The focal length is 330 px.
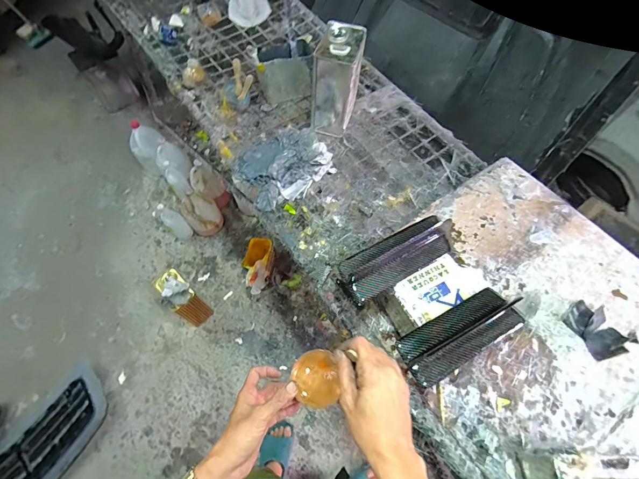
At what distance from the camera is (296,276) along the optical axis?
1.53 m

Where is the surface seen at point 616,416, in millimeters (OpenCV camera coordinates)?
(573, 343, 638)

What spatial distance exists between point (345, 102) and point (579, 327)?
2.484 ft

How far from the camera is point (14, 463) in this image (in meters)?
1.19

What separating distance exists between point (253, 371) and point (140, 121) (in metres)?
1.84

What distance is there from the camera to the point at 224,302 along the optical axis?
4.896 feet

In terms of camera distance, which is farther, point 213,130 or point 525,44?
point 525,44

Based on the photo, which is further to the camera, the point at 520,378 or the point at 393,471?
the point at 520,378

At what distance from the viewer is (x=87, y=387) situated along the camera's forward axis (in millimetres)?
1290

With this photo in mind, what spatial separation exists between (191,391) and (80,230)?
103.7 centimetres

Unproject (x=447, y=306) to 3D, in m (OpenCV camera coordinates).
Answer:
(0.251, 0.131, 0.648)

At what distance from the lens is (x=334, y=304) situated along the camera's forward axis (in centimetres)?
76.2

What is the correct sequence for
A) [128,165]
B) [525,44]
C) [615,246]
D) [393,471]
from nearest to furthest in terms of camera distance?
[393,471] → [615,246] → [525,44] → [128,165]

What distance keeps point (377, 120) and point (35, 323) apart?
166.8cm

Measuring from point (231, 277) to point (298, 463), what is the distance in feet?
2.62

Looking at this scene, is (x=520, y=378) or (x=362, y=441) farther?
(x=520, y=378)

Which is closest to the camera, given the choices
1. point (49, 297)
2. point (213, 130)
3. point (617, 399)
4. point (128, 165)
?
point (617, 399)

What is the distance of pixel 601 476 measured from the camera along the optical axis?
0.50 metres

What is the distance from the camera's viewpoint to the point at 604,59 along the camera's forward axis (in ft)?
3.72

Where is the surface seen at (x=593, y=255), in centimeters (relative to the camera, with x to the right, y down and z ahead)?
(66.2, 4.0, 79.9)

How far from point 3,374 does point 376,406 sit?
169.8cm

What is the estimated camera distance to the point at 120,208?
173.5 centimetres

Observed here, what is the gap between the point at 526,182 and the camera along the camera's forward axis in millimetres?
906
